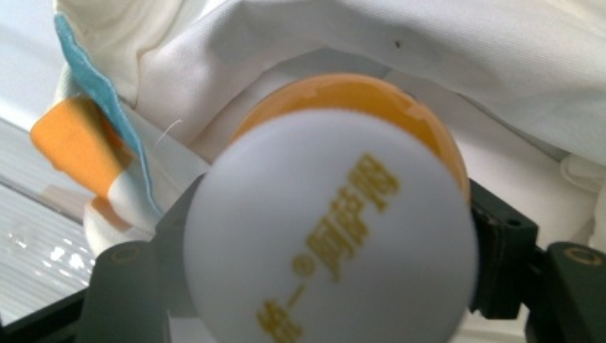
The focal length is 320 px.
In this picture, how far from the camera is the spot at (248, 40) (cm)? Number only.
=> 15.1
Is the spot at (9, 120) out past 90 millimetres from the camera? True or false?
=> True
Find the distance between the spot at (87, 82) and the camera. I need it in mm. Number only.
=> 133
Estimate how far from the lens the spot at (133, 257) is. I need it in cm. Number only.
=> 6.5
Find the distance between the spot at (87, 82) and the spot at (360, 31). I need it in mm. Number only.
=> 118
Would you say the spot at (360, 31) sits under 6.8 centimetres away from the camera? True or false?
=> False
